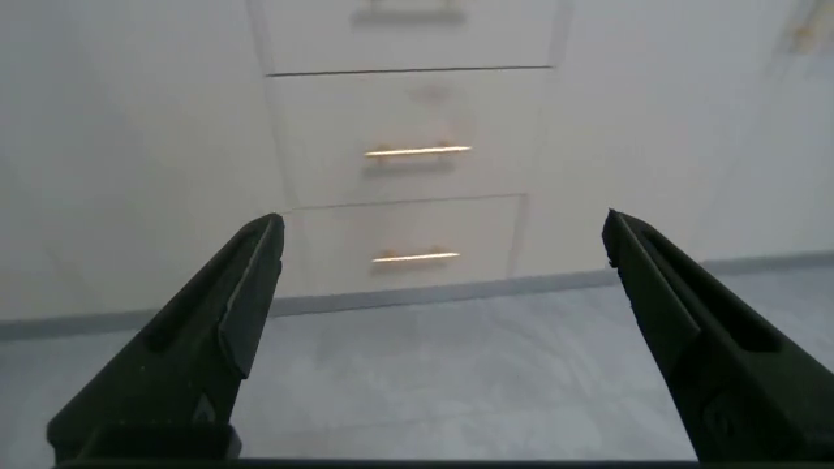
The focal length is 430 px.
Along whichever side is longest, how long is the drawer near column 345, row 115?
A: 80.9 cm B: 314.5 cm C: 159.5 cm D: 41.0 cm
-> D
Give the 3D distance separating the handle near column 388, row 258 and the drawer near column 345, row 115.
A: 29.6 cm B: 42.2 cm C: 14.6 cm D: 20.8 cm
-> A
